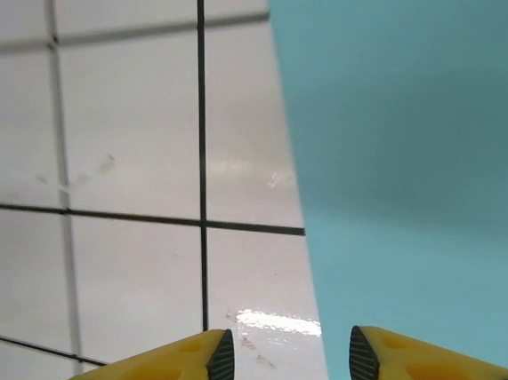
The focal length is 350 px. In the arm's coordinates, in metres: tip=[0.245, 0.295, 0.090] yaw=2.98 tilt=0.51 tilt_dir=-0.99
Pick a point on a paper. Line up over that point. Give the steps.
Paper: at (418, 178)
Where the gripper would land: (349, 273)
Error right in the picture ≈ 0.030 m
Error up in the picture ≈ 0.044 m
Picture right, in the arm's axes = (cos(yaw), sin(yaw)) = (cos(2.98), sin(2.98)) = (-0.987, 0.161)
Picture up, in the arm's axes = (-sin(yaw), cos(yaw)) = (-0.161, -0.987)
Move = error right · picture right + error up · picture up = 0.030 · (-0.987, 0.161) + 0.044 · (-0.161, -0.987) = (-0.037, -0.039) m
Goal = tip + move = (0.245, 0.295) + (-0.037, -0.039) = (0.208, 0.256) m
Distance to move = √((-0.037)² + (-0.039)²) = 0.054 m
Lined up before moving (within 0.02 m)? 0.054 ≥ 0.02, so no
